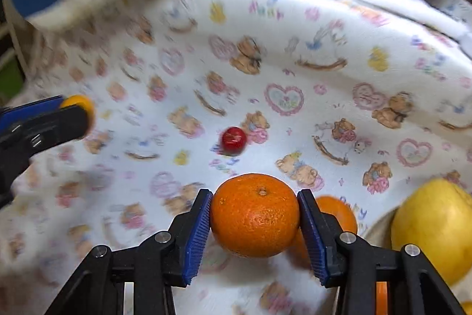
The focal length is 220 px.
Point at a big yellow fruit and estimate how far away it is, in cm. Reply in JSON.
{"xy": [426, 223], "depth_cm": 10.2}
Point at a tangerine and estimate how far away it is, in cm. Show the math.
Location: (254, 208)
Endpoints: (210, 215), (299, 215)
Apparent size = 299 - 210 = 89 px
Real size ≈ 4.5 cm
Depth = focal length * real size / apparent size = 220 * 4.5 / 89 = 11.1 cm
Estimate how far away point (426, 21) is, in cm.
13.6
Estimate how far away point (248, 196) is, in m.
0.107
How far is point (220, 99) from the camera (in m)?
0.228
